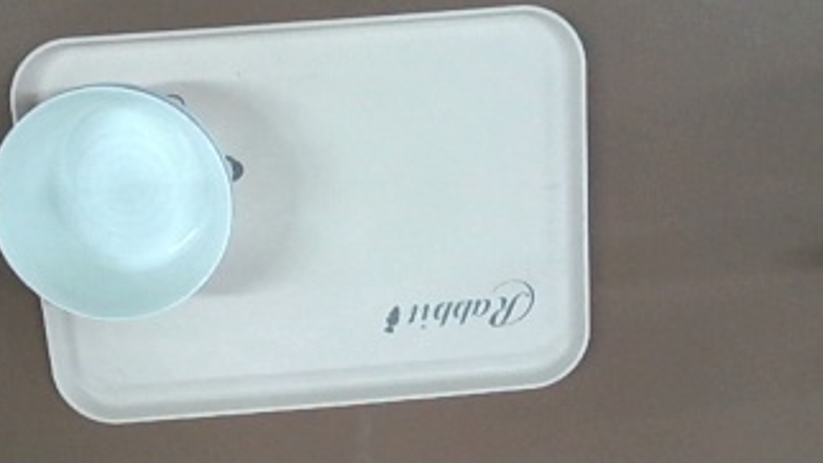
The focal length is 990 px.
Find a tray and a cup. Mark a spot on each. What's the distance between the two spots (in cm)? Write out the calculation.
Tray: at (379, 193), depth ≈ 55.0 cm
Cup: at (111, 203), depth ≈ 52.6 cm
Difference across the image ≈ 14.3 cm
Depth difference = 55.0 − 52.6 = 2.4 cm
Distance = √(difference across the image² + depth difference²) = √(14.3² + 2.4²) = 14.5 cm
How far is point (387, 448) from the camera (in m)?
0.588
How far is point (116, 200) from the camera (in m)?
0.526
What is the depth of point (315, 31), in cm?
52.8
